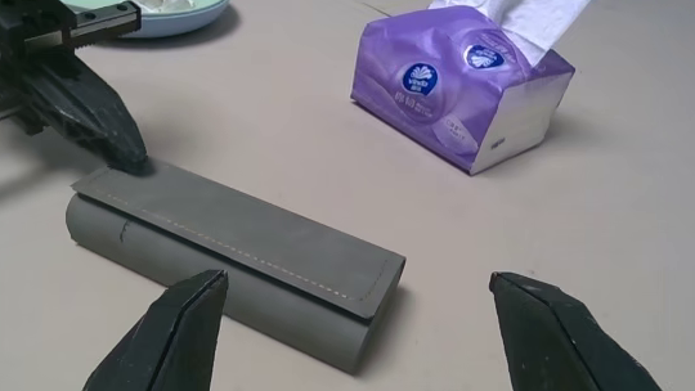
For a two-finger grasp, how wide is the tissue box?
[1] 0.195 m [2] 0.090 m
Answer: 2
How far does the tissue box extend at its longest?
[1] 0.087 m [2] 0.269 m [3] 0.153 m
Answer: 3
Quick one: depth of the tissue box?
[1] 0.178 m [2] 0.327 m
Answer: 2
